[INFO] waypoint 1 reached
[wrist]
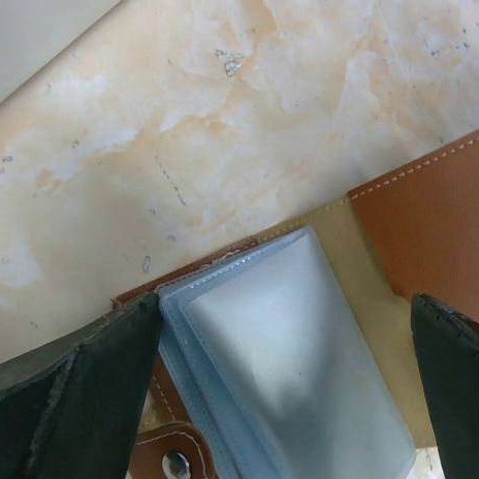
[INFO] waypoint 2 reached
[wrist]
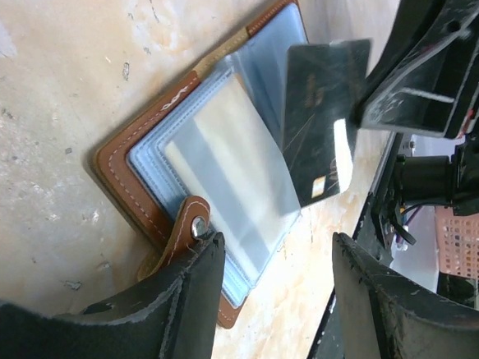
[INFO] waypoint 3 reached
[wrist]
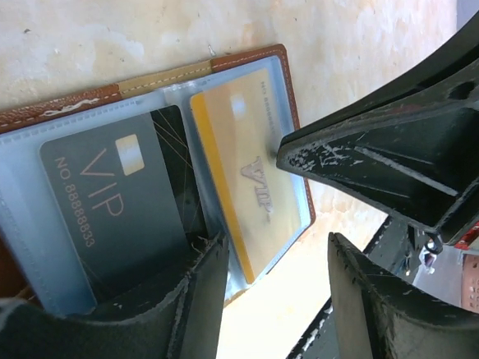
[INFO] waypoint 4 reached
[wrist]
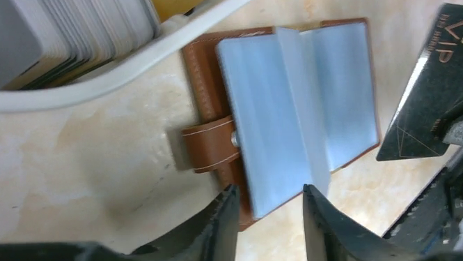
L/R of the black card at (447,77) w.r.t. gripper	Right.
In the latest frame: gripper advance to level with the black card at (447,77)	0.051 m.
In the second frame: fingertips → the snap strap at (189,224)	0.038 m.
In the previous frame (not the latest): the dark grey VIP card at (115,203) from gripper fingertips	0.067 m.
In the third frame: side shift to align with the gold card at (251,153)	Left: 0.011 m.
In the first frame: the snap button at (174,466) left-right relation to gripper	Left.
